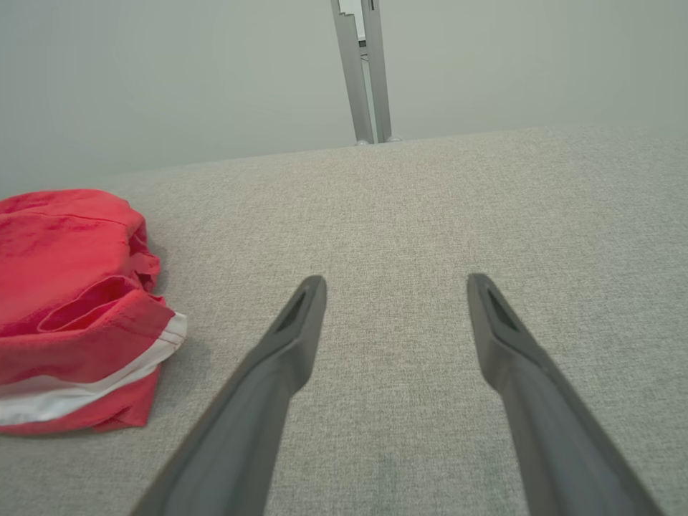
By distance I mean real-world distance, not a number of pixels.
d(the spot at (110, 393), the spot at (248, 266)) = 12.0 cm
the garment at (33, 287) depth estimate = 24.0 cm
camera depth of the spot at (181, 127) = 78.1 cm
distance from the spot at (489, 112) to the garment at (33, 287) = 74.1 cm
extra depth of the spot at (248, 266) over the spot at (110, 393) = 8.5 cm
